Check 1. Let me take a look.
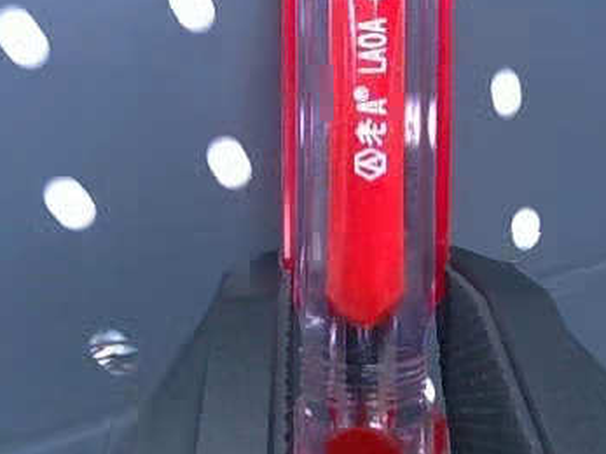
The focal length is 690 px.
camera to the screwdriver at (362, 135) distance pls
The depth is 86 mm.
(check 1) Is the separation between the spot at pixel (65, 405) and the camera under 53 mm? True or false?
false
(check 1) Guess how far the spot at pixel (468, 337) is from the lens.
83 mm.
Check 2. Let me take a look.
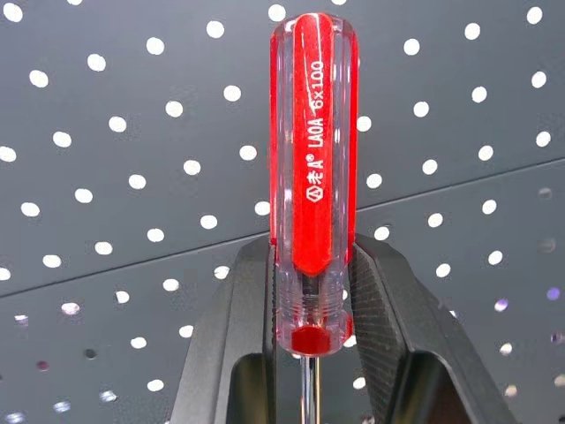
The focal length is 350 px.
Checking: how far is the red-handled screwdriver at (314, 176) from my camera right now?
Looks like 85 mm.
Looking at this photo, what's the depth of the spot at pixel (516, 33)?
It's 134 mm away.
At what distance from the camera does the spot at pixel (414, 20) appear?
Approximately 132 mm.
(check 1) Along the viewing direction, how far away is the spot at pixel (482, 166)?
Estimated at 117 mm.
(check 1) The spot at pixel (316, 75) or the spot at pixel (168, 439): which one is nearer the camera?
The spot at pixel (168, 439) is closest.
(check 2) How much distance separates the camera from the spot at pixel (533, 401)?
Estimated at 170 mm.
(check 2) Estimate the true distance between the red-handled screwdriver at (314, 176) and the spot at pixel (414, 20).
About 91 mm apart.
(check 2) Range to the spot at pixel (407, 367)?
Maybe 60 mm.
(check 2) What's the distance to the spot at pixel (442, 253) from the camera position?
152 mm, roughly.
